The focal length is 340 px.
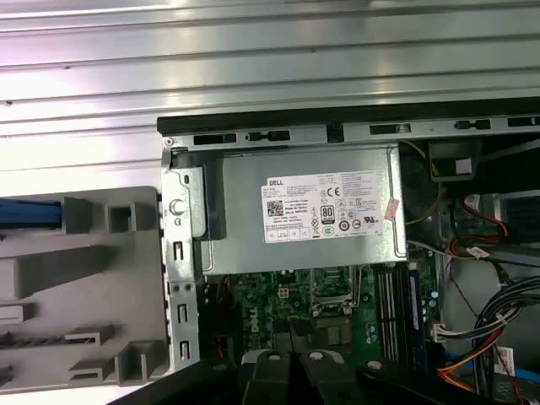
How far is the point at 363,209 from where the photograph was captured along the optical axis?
0.22 metres

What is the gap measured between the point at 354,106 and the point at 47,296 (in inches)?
14.58

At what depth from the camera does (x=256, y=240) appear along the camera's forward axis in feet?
0.72

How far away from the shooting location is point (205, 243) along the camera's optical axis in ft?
0.71

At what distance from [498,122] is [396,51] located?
0.718 feet

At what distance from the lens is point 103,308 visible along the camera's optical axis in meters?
0.37

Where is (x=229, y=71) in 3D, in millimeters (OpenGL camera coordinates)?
(-44, 157, -387)

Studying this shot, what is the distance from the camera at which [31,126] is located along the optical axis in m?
0.38

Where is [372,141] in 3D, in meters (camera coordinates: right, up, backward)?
(0.068, 0.042, -0.217)

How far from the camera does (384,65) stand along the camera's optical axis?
1.287 feet

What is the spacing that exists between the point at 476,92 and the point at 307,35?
0.695ft

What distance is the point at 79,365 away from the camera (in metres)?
0.35

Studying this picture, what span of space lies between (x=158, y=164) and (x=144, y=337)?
7.55 inches

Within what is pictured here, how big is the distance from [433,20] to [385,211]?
0.31 metres

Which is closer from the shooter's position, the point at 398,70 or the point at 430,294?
the point at 430,294

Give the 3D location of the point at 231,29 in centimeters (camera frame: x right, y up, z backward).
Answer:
(-4.3, 20.6, -38.9)

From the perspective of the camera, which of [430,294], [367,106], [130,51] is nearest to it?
[367,106]

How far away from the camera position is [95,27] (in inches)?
15.22

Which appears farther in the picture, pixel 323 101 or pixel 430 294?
pixel 323 101

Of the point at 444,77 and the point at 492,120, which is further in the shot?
the point at 444,77

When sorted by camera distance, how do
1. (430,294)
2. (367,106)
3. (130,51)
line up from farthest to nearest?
(130,51) → (430,294) → (367,106)

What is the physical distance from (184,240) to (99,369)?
235 millimetres

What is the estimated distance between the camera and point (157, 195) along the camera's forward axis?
1.240ft
